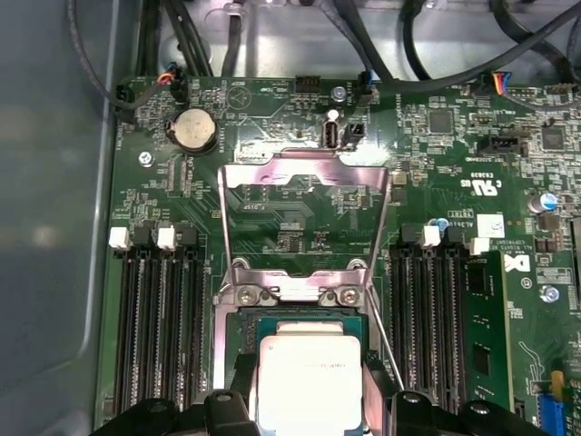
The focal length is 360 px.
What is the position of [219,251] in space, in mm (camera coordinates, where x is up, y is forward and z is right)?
(-14, 170, -33)

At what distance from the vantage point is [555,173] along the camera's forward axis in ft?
0.59

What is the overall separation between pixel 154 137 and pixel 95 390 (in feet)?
0.40

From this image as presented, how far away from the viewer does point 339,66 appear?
19.9 cm

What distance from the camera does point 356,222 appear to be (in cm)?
17.4

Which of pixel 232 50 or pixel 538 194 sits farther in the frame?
pixel 232 50

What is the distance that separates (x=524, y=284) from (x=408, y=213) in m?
0.07

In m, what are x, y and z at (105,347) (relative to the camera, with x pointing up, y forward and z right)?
(-0.057, 0.161, -0.082)

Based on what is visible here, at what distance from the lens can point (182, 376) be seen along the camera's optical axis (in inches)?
6.32

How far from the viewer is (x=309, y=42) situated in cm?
20.1

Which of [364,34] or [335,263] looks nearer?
[364,34]

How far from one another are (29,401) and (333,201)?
0.465 feet

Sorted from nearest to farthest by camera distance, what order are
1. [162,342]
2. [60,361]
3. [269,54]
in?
1. [60,361]
2. [162,342]
3. [269,54]

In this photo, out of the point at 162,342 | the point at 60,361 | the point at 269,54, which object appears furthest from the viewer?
the point at 269,54

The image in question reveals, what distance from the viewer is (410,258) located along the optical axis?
0.17 meters

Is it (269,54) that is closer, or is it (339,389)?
(339,389)

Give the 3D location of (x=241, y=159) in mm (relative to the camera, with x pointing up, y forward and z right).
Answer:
(31, 177, -23)

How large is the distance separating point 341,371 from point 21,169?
0.453 ft

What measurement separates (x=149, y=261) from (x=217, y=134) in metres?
0.07

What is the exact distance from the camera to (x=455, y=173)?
0.18 metres

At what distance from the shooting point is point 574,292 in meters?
0.17

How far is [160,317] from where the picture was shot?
0.537 feet

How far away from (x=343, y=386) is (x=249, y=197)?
3.68 inches
